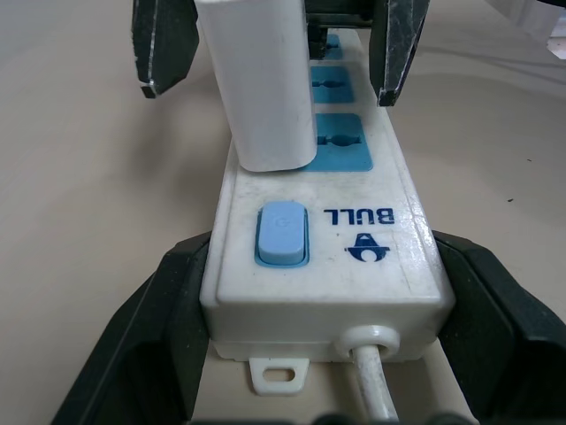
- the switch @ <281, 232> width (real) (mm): 11
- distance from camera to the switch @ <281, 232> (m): 0.085
